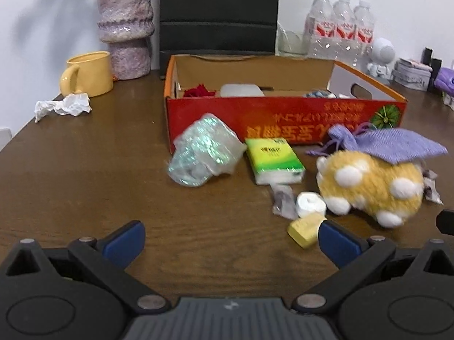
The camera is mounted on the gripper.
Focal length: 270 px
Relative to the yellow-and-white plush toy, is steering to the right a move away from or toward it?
toward
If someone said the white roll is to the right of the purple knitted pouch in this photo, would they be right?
no
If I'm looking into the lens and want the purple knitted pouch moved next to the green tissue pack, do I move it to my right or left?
right
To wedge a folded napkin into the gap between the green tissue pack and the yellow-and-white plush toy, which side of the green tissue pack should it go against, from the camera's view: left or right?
right
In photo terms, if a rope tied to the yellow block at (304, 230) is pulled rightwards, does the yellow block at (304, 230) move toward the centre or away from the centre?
away from the centre
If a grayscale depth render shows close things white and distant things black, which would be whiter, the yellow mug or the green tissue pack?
the green tissue pack
